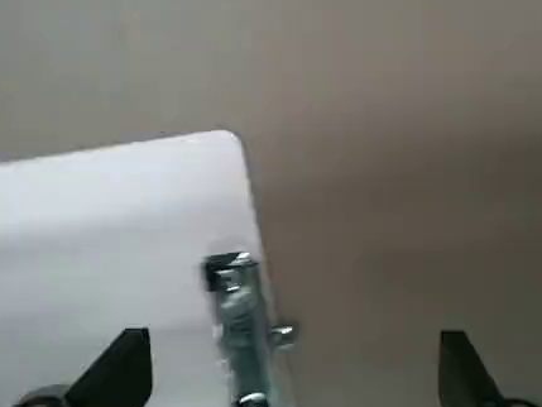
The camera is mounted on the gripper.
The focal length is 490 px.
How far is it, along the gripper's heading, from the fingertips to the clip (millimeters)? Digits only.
95
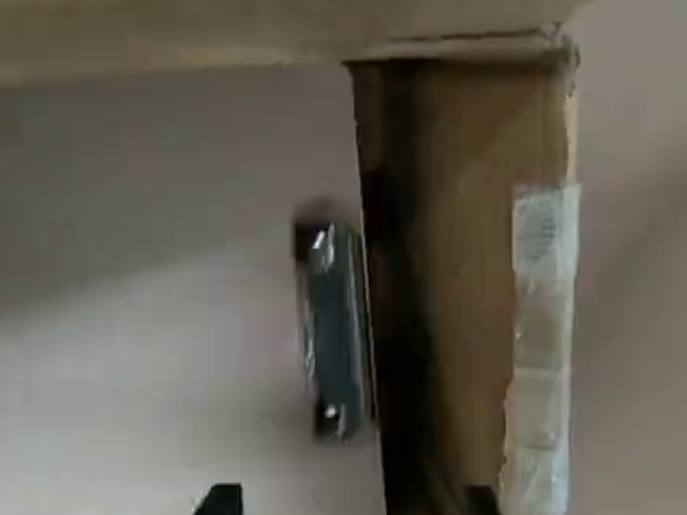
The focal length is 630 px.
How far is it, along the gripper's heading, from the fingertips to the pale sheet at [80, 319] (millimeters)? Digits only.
96
